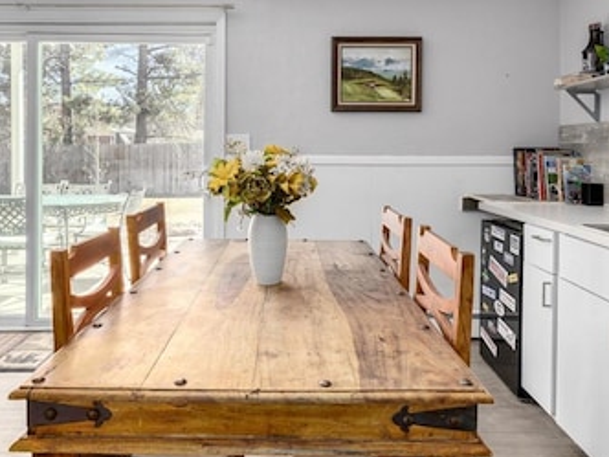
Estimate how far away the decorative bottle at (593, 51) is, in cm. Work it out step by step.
Edge pixels: (599, 22), (589, 72)
Real size ≈ 28.2 cm
Apparent size = √((599 − 589)² + (72 − 22)²) = 51 px
Focal length ≈ 570 px
Depth = focal length × real size ÷ apparent size = 570 × 28.2 ÷ 51 = 315.2 cm
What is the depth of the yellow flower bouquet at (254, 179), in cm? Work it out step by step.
Edge pixels: (205, 183), (318, 183)
Real size ≈ 33.8 cm
Apparent size = 318 − 205 = 113 px
Depth = focal length × real size ÷ apparent size = 570 × 33.8 ÷ 113 = 170.5 cm
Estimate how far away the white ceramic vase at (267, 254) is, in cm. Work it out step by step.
Edge pixels: (267, 215), (267, 287)
Real size ≈ 22.0 cm
Apparent size = 287 − 215 = 72 px
Depth = focal length × real size ÷ apparent size = 570 × 22.0 ÷ 72 = 174.2 cm
